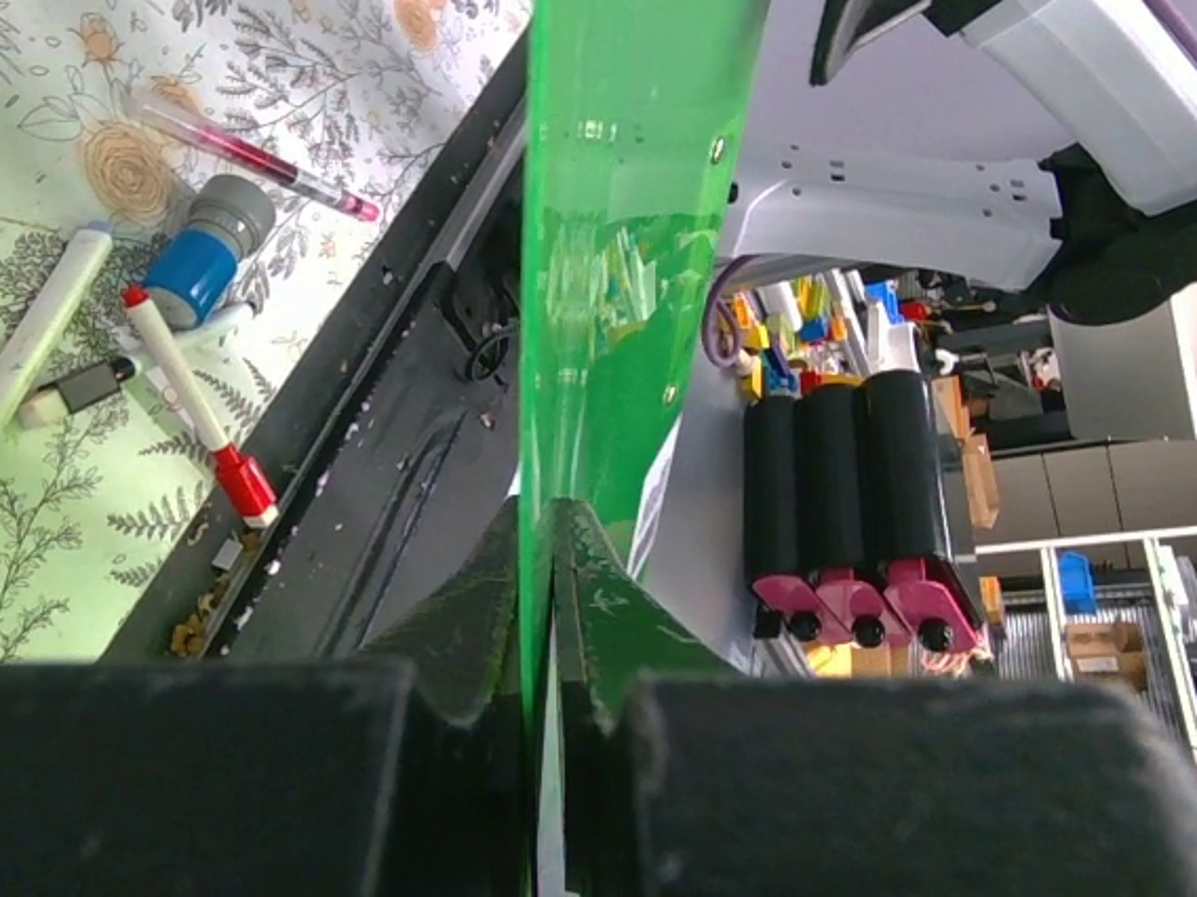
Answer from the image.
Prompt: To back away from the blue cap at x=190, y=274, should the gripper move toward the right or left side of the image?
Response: right

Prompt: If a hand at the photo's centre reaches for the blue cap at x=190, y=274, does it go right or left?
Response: left

